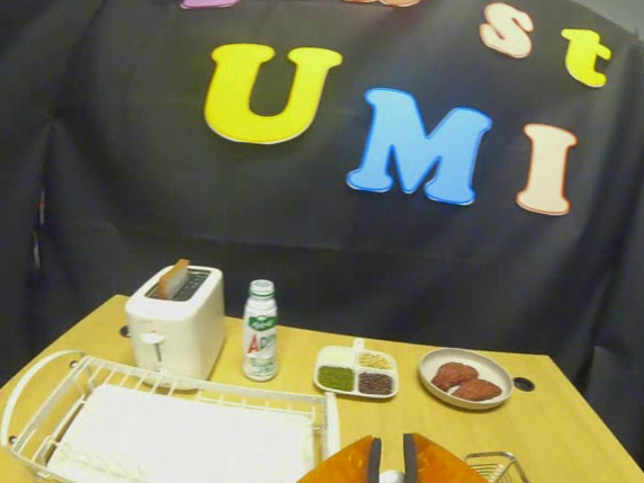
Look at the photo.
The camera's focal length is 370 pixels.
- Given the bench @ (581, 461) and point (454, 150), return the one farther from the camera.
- point (454, 150)
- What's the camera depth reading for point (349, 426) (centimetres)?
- approx. 50.3 centimeters
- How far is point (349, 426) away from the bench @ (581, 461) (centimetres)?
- approx. 39.7 centimeters
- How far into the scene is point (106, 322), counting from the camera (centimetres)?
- approx. 73.2 centimeters
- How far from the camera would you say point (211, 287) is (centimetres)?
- approx. 61.8 centimeters
